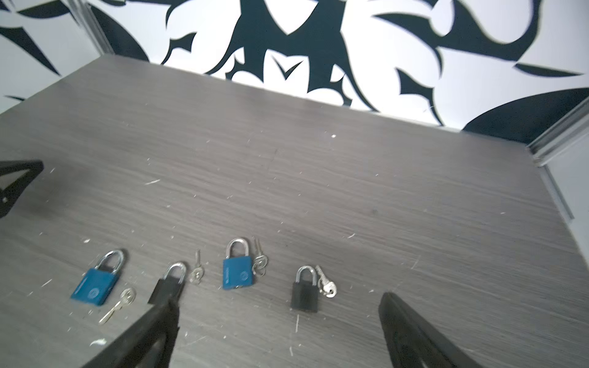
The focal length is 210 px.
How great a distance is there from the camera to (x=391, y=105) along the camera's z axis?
1.665 ft

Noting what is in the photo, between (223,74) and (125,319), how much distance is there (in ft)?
1.906

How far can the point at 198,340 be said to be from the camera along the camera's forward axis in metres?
0.238

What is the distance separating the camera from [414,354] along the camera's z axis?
74 millimetres

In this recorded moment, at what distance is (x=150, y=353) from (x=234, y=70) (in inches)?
24.88

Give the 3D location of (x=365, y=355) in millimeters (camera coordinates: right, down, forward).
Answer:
(96, 179, 232)

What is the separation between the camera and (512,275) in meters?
0.287

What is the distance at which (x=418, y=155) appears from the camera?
415 mm

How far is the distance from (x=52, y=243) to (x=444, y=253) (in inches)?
22.53

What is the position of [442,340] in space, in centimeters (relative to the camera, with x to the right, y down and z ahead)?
(5.1, 4.5, 6.4)

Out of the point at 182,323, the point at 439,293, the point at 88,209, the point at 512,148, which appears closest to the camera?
the point at 182,323

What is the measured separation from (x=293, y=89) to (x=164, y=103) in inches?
12.80

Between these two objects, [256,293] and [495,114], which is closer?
[256,293]

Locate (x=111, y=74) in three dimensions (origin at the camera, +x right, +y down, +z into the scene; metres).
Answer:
(-0.465, -0.292, 0.567)

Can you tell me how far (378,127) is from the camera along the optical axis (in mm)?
461

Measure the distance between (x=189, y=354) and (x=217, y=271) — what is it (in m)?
0.086

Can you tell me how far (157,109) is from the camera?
0.483 m

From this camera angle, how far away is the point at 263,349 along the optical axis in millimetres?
234

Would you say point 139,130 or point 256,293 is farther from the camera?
point 139,130

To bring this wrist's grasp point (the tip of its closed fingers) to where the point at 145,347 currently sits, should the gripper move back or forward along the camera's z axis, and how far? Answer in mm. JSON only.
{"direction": "back", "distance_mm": 24}

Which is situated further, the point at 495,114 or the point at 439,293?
the point at 495,114

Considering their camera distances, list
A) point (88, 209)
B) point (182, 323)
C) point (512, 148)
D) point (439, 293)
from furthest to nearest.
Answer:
1. point (512, 148)
2. point (88, 209)
3. point (439, 293)
4. point (182, 323)

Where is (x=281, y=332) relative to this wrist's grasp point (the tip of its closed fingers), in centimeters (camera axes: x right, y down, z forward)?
(0.1, 11.0, 14.9)

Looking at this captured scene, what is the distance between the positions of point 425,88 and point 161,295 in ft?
1.998

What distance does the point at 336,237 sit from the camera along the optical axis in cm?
31.1

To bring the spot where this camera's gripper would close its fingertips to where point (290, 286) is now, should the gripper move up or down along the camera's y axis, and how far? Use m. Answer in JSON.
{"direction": "down", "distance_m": 0.072}

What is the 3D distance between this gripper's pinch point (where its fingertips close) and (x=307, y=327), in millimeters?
189
